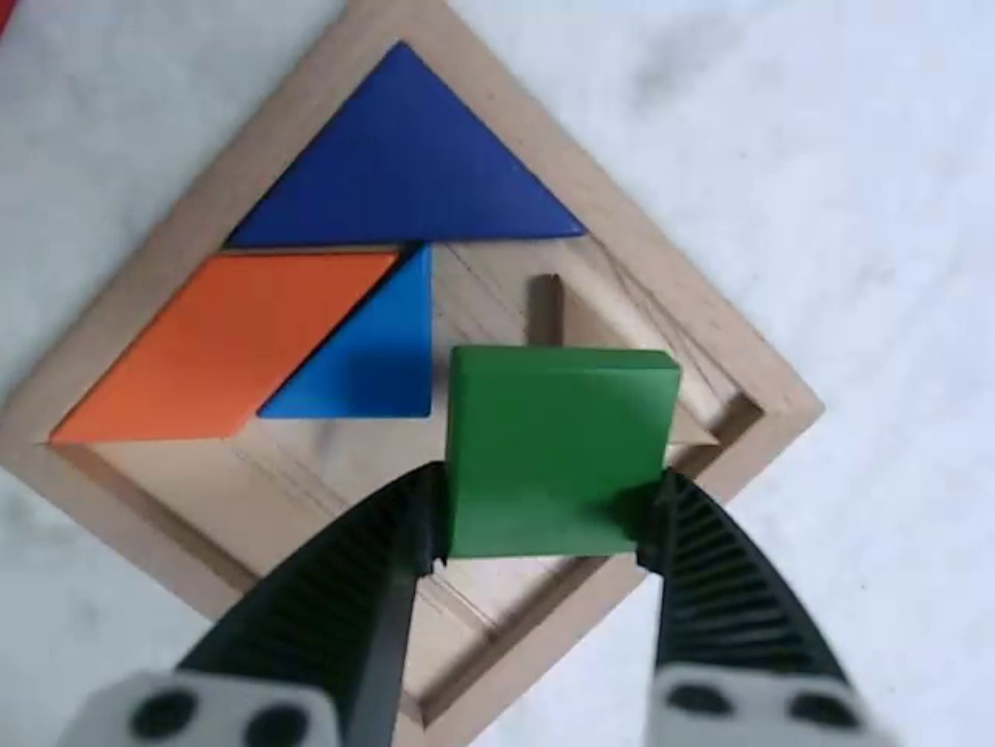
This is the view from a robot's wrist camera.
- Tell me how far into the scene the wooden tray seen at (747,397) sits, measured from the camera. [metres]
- The depth of the wooden tray seen at (747,397) is 0.154 m.
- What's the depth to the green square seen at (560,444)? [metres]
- Relative to the camera, the green square seen at (560,444) sits at a depth of 0.118 m.
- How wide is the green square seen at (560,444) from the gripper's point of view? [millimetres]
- The physical width of the green square seen at (560,444) comes out to 38 mm.
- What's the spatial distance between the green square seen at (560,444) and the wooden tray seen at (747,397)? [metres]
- The green square seen at (560,444) and the wooden tray seen at (747,397) are 0.057 m apart.
